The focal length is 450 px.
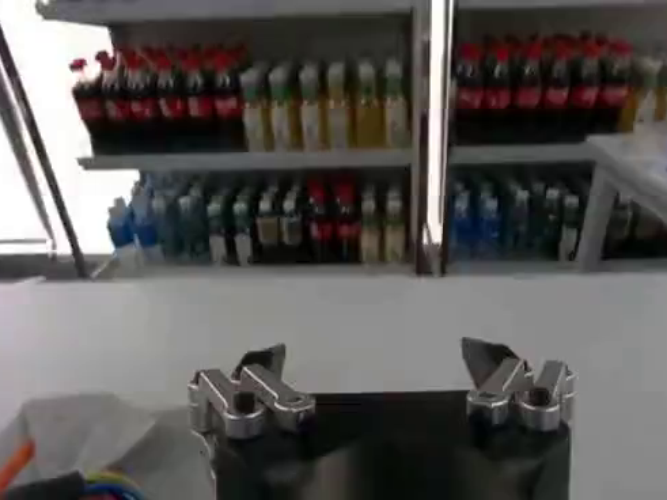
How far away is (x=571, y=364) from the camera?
277 mm

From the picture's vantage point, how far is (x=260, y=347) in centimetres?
31.5

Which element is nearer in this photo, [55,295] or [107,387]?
[107,387]

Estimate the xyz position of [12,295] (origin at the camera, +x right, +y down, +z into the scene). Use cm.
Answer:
(-26.7, 3.8, 39.1)

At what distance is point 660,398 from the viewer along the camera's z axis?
0.250m

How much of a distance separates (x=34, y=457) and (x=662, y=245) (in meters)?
1.247

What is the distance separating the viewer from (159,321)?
347mm

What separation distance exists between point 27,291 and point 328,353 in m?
0.271

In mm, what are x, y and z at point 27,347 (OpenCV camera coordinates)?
(-218, 70, 334)

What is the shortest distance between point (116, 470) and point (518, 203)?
98.9 cm

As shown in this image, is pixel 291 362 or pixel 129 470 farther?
pixel 291 362

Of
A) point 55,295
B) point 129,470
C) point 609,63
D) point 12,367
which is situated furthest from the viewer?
point 609,63

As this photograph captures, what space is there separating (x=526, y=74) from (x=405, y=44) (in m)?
0.295

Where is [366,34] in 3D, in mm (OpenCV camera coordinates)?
(78, -505, 1058)

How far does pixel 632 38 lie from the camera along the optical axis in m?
0.973

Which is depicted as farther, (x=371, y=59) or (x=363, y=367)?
(x=371, y=59)

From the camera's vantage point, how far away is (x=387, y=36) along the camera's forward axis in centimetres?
105.0

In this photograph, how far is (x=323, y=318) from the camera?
13.17 inches

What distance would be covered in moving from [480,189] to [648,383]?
87.0cm

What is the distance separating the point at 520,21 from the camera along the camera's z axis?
1.000 m

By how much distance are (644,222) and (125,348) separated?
1.123 m

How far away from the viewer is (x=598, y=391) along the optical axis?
25.7 centimetres

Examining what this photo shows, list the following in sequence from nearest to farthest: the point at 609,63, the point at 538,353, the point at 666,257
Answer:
1. the point at 538,353
2. the point at 609,63
3. the point at 666,257
